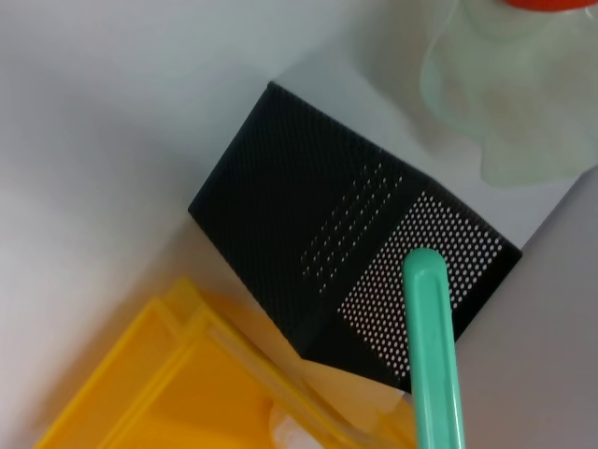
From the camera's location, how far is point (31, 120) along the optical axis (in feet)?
0.700

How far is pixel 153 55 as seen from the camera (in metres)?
0.226

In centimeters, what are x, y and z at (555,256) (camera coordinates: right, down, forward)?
(18.1, 2.2, 41.4)

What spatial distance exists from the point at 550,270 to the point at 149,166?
30.2 centimetres

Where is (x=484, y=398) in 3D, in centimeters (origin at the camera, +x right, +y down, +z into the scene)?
(13.0, 12.6, 41.4)

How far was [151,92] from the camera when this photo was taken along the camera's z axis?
0.760 feet

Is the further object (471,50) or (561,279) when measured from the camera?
(561,279)

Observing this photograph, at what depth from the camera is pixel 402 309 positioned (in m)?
0.247

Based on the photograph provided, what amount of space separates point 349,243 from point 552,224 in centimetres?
29.1

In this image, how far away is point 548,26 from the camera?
1.068ft

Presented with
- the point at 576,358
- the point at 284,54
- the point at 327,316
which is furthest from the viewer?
the point at 576,358

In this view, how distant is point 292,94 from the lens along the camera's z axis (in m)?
0.242

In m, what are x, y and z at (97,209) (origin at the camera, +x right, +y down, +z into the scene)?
(-0.089, -0.007, 0.243)

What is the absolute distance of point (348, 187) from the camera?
0.198 metres

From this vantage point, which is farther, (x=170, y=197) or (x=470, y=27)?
(x=470, y=27)

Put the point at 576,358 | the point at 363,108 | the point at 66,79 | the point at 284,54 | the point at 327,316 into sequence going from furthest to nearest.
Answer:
the point at 576,358, the point at 363,108, the point at 284,54, the point at 66,79, the point at 327,316

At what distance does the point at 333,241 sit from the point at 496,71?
0.593 ft

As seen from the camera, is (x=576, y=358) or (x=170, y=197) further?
(x=576, y=358)

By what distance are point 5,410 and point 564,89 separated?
339mm

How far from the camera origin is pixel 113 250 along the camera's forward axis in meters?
0.256

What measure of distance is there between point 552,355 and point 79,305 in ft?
1.003

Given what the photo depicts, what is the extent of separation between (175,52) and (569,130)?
22.0cm

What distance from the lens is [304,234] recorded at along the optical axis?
20.5 centimetres
